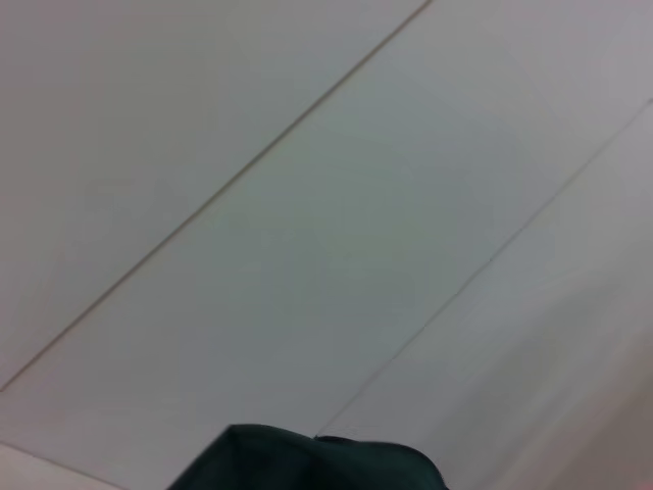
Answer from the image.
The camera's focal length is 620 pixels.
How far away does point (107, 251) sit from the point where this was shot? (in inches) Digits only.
16.5

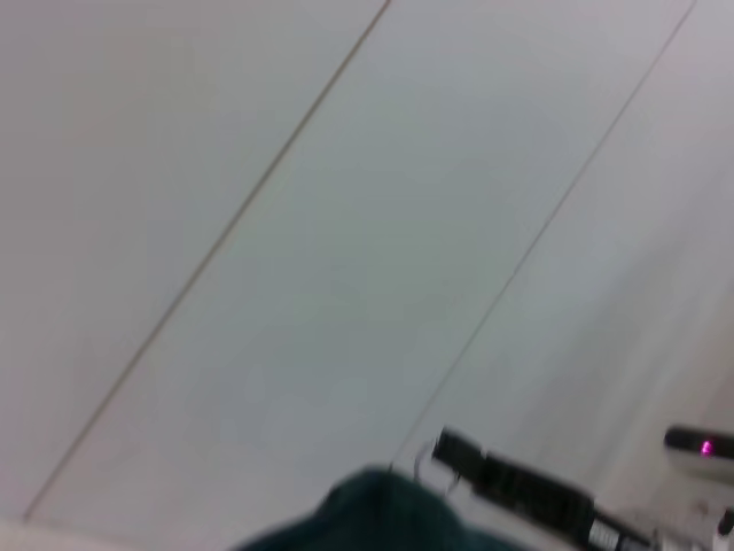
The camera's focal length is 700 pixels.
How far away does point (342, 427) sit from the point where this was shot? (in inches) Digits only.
26.3

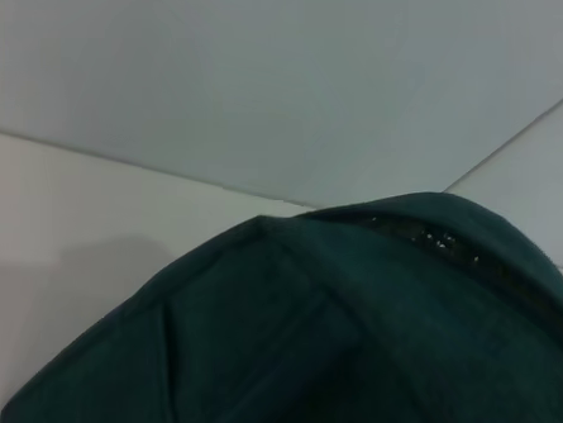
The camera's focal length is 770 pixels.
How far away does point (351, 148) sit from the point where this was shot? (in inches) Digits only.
18.0

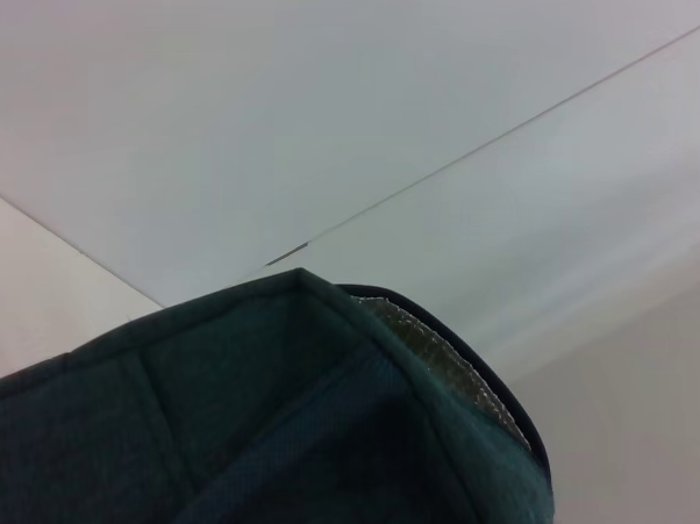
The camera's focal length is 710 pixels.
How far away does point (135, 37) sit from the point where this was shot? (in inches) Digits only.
15.1

